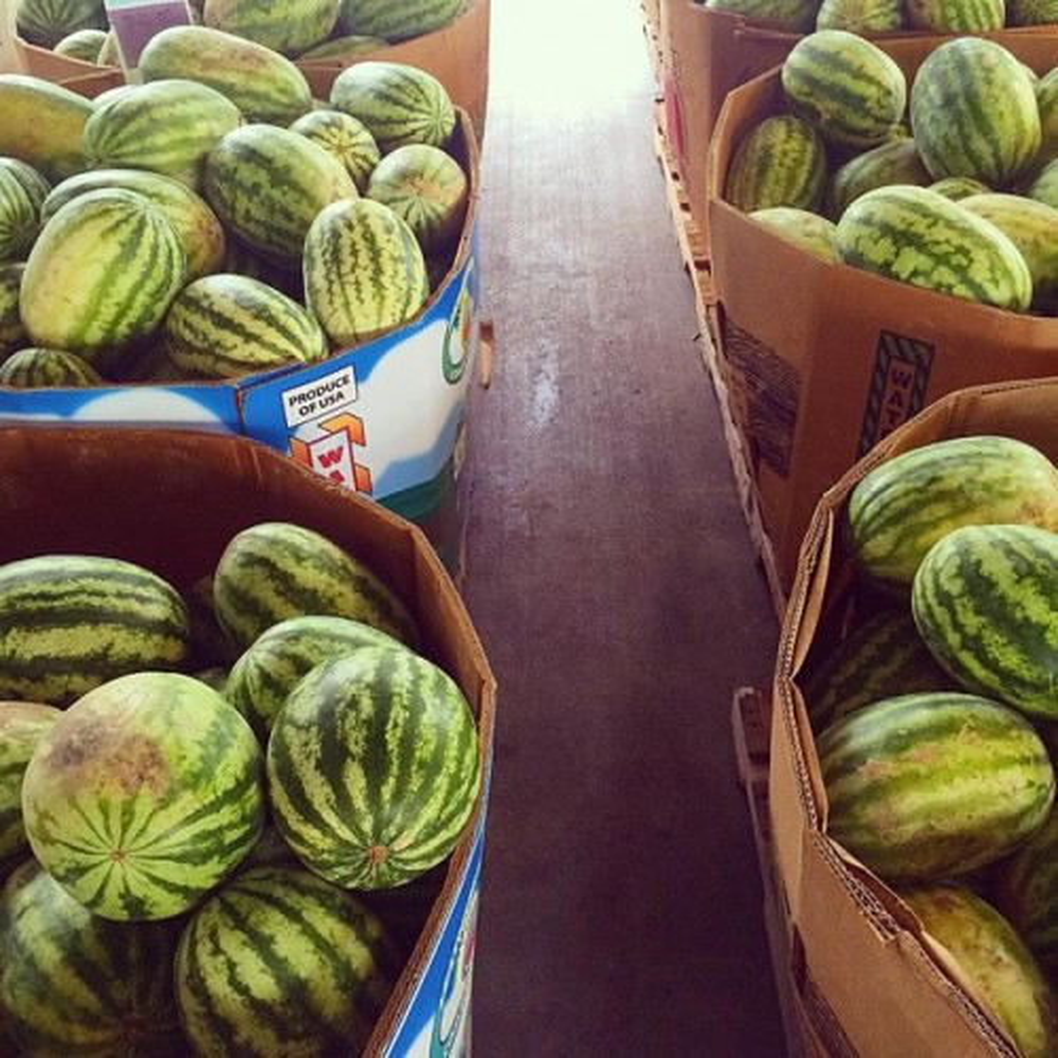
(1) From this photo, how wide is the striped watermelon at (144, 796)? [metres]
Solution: About 0.25 metres across.
